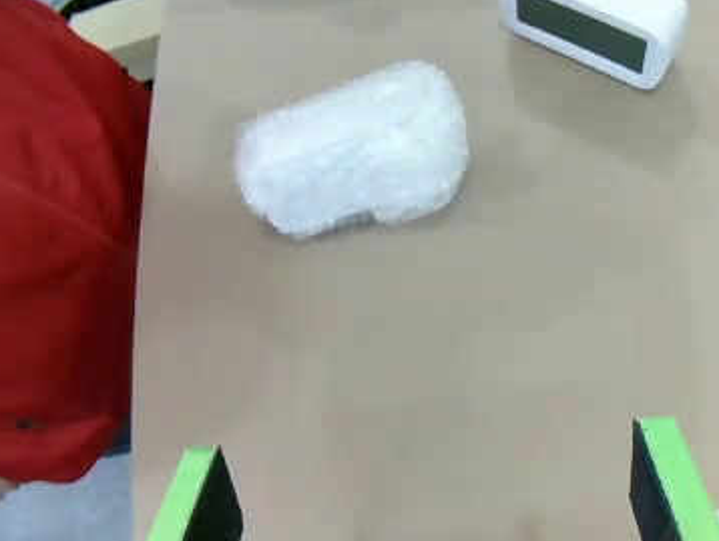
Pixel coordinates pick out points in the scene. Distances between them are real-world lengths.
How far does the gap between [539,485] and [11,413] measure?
0.434m

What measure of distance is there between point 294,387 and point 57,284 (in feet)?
0.725

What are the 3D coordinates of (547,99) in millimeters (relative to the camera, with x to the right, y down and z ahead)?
(142, -130, 531)

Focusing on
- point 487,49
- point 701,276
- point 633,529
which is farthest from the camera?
point 487,49

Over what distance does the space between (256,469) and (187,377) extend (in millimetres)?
88

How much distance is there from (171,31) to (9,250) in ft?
0.869

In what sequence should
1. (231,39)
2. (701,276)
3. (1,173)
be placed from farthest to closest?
(231,39)
(1,173)
(701,276)

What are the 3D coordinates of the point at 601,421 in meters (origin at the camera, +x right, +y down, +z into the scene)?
(0.153, 0.097, 0.442)

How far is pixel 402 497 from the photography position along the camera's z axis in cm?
45.7

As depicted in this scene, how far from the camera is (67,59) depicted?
0.590 m

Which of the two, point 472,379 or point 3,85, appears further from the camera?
point 3,85

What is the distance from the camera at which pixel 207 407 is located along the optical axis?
51.1 cm

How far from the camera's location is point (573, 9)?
0.482m

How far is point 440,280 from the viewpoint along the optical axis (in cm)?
50.2

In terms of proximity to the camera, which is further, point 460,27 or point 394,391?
point 460,27

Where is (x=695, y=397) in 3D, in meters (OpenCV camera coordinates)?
(0.215, 0.083, 0.431)

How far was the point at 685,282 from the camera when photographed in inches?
18.04

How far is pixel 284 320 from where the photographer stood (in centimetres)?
52.0

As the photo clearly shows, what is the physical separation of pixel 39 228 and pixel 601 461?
1.448ft

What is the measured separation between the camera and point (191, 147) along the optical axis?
59.4 centimetres

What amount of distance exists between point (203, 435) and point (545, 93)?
1.175 ft

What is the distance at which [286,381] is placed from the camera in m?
0.504
